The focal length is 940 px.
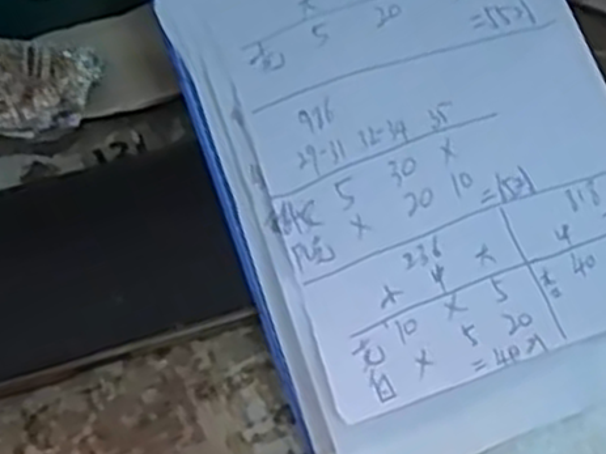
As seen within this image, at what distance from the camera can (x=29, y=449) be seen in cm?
33.6

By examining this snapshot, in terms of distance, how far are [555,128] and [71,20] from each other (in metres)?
0.205

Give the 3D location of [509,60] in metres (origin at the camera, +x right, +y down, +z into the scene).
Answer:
(0.077, -0.062, 0.340)

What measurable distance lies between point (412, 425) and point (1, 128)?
0.197 metres

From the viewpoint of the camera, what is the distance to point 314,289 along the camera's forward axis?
0.324m

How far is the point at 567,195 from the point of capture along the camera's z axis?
1.065 feet

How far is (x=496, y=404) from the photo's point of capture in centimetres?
30.1

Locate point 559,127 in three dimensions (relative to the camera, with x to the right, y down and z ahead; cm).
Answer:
(9.3, -3.6, 33.0)

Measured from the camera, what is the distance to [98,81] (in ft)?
1.227

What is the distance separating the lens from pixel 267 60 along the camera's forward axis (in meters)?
0.345

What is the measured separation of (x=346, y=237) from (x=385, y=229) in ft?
0.046

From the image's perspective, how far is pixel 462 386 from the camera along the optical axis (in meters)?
0.305

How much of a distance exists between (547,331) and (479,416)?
37 mm

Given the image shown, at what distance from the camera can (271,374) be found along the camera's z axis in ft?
1.119

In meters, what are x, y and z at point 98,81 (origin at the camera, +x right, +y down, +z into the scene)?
(-0.077, -0.057, 0.374)

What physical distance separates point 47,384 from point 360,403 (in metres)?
0.113

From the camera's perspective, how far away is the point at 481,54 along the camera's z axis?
341mm
